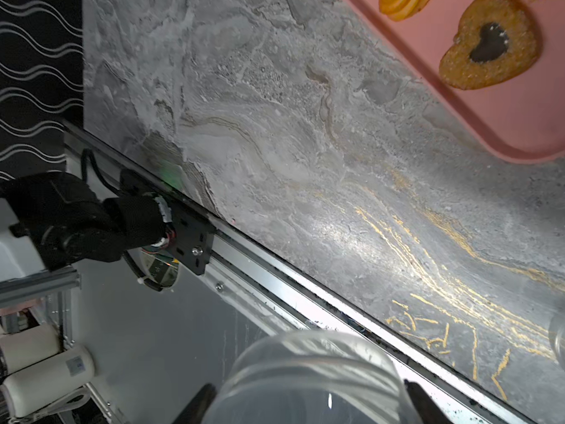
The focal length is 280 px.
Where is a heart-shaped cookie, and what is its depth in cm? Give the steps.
Pixel: (495, 50)
Edges: (458, 30), (531, 64)
Apparent size = √((531 - 458)² + (64 - 30)²) = 81 px
Actual size ≈ 4.8 cm
Depth = focal length · actual size / apparent size = 280 · 4.8 / 81 = 16.6 cm
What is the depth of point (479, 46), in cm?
17.5
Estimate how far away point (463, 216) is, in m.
0.208
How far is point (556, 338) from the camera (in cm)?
19.2
